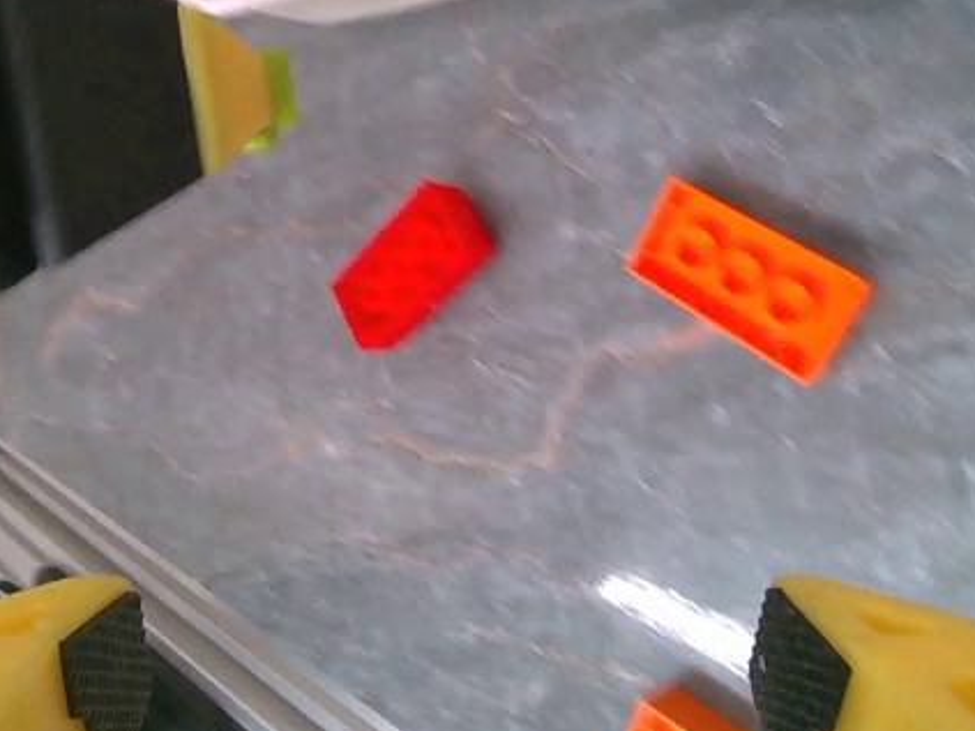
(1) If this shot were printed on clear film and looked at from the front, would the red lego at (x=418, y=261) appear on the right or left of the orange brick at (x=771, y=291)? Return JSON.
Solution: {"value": "left"}
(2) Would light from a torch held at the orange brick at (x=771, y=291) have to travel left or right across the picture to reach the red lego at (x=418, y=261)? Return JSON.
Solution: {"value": "left"}
